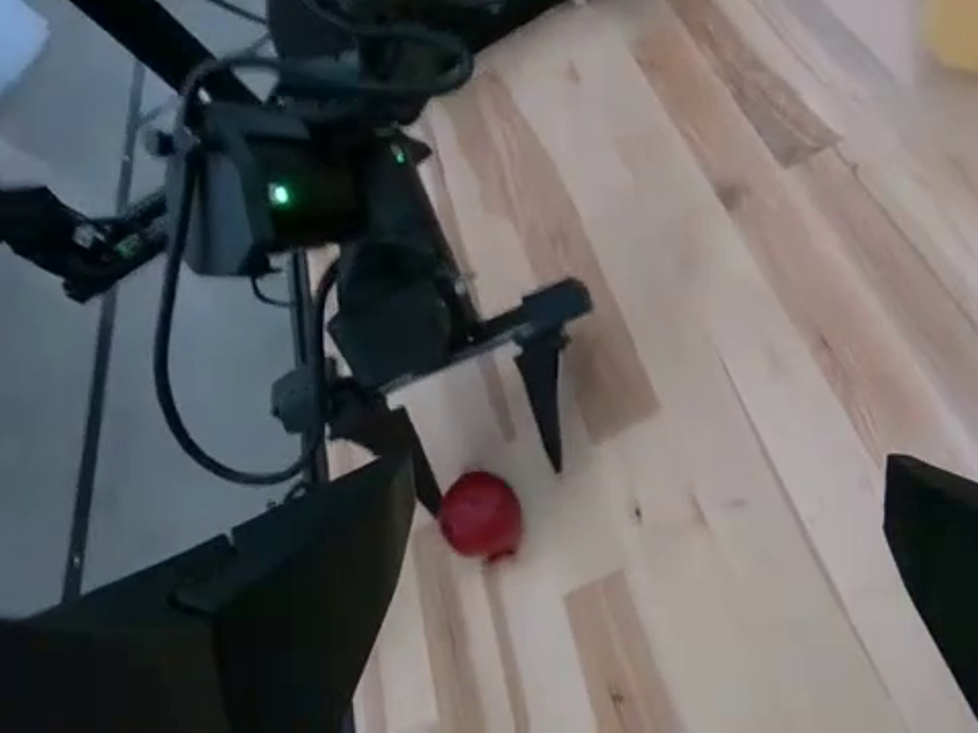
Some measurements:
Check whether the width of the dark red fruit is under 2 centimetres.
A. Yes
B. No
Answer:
B
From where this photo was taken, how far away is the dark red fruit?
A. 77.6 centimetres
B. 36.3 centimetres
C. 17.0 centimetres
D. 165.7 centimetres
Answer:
B
